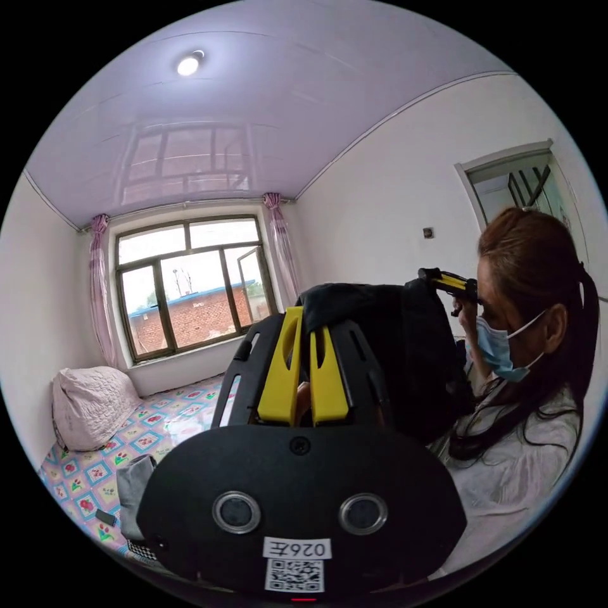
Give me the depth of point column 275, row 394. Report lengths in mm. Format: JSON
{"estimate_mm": 69}
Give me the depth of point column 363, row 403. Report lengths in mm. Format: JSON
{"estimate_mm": 65}
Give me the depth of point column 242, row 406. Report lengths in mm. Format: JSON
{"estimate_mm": 63}
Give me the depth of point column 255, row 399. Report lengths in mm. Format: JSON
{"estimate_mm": 66}
